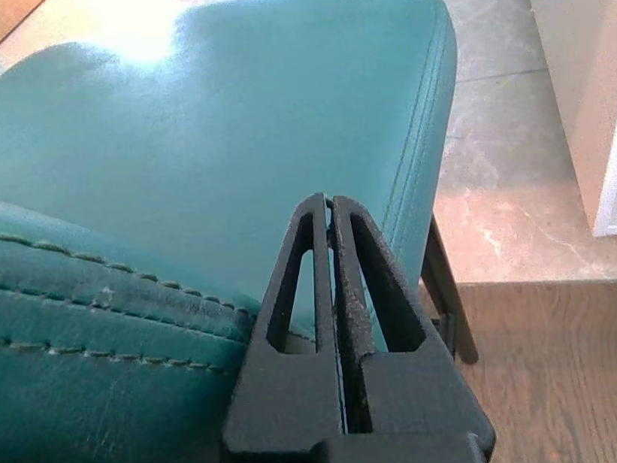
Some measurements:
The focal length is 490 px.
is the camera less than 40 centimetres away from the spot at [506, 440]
No
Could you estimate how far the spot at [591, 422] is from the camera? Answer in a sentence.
Relative to the camera, the spot at [591, 422] sits at a depth of 66 centimetres.
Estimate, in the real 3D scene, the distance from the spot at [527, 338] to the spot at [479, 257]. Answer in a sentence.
In the real scene, the spot at [527, 338] and the spot at [479, 257] are separated by 17 centimetres, point to point.
